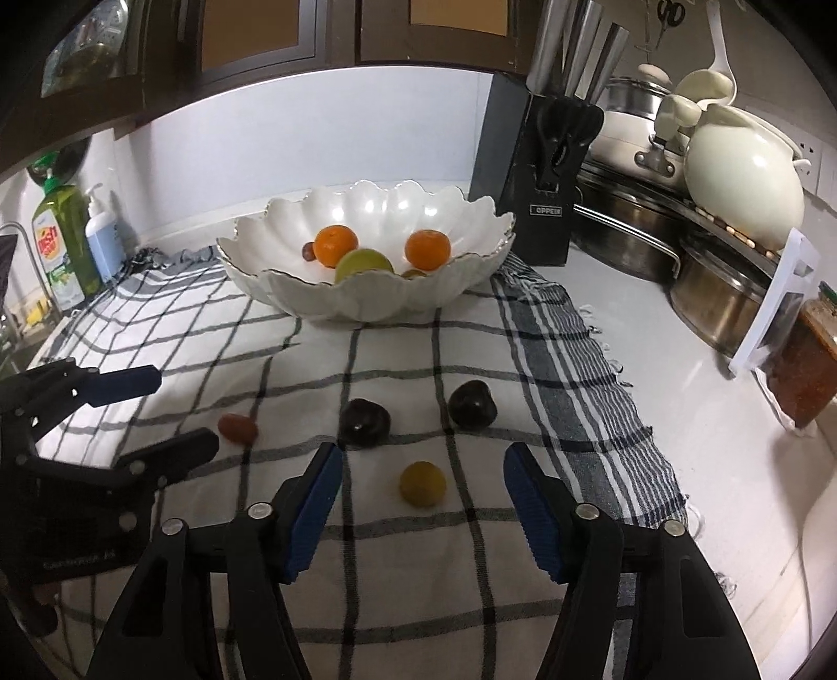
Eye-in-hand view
Grasp planning: width of the small yellow fruit? I need it in cm.
=> 2.3 centimeters
Which one is more distant from the lens: the small yellow fruit or the white bowl?
a) the white bowl
b) the small yellow fruit
=> a) the white bowl
Tell me which of the black knife block and the checked cloth is more distant from the lens.
a) the checked cloth
b) the black knife block
=> b) the black knife block
